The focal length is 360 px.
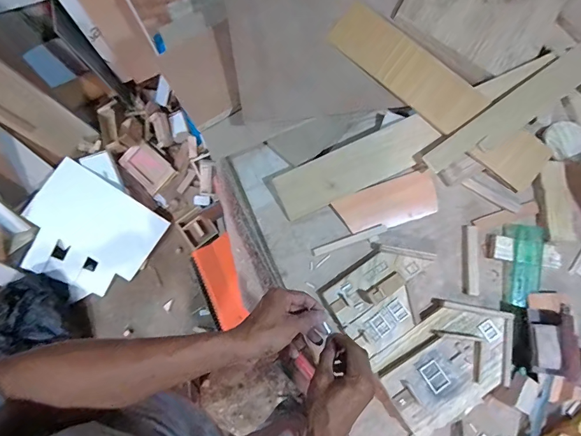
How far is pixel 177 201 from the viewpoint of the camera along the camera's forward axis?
4.666 ft

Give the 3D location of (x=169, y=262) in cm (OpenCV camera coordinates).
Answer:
(-46.1, 16.9, 137.4)

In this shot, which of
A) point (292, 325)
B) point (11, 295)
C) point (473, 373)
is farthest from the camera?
point (11, 295)

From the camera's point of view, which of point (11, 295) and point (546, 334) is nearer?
point (546, 334)

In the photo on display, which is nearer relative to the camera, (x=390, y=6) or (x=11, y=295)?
(x=390, y=6)

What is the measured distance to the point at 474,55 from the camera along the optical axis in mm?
681

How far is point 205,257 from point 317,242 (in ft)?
2.64

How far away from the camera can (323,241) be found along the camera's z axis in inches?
25.65

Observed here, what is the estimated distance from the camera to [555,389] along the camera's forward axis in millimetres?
573

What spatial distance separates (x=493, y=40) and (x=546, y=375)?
1.963ft

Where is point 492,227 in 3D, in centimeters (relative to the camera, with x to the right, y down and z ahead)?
(36.6, 1.8, 65.1)

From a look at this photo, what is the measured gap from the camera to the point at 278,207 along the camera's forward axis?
66.7 cm

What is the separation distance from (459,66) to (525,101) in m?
0.14

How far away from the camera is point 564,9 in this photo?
0.72 m

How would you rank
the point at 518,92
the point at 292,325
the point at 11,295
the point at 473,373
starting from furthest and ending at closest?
the point at 11,295 → the point at 518,92 → the point at 473,373 → the point at 292,325

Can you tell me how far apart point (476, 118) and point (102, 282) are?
134.2 centimetres

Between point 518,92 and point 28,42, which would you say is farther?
point 28,42

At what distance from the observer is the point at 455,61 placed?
0.68 m

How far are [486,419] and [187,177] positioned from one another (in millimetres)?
1219

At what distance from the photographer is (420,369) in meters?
0.57

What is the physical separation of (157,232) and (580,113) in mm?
1314

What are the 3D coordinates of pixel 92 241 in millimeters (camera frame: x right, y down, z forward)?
(-761, 89, 1378)

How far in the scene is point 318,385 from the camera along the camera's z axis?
0.44m
